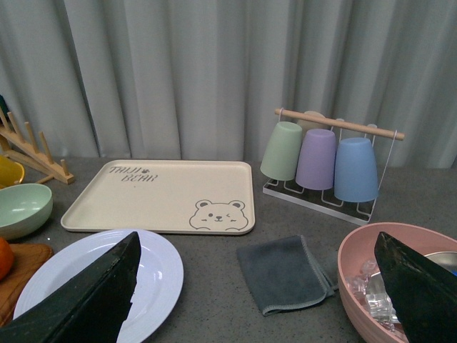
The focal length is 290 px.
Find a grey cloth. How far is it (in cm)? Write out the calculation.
Pixel: (286, 280)
Endpoints: (247, 285), (318, 263)
Size in pixels = sqrt((318 - 247)^2 + (285 - 263)^2) = 74 px
Physical size: about 12.2 cm
Depth = focal length * physical size / size in pixels = 290 * 12.2 / 74 = 47.8 cm
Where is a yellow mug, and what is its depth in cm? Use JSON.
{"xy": [11, 171], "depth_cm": 63.3}
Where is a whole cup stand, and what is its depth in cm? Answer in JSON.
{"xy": [323, 201], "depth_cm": 62.0}
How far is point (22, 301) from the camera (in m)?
0.377
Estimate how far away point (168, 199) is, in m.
0.640
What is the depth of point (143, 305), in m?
0.392
